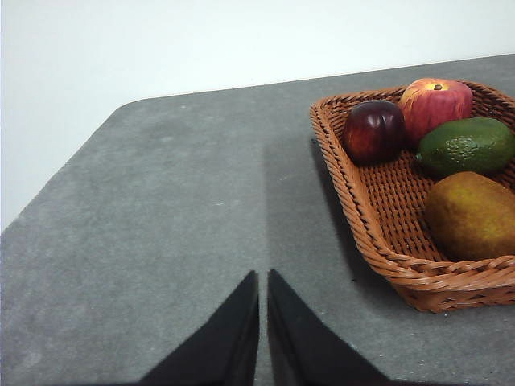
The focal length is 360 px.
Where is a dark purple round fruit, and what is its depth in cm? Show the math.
Location: (374, 131)
Opposite edges: (366, 101), (379, 162)
Span in the image = sqrt((379 - 366)^2 + (162 - 101)^2) = 62 px
Actual span ≈ 6.3 cm
Depth = focal length * actual span / span in the image = 360 * 6.3 / 62 = 36.6 cm
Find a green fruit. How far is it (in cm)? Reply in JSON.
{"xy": [467, 145], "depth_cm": 31.4}
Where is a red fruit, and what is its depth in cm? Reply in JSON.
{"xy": [434, 105], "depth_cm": 35.3}
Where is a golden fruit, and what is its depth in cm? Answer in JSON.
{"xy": [471, 215], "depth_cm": 24.3}
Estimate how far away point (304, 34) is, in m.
0.667
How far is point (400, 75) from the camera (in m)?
0.664
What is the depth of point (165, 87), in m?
0.708
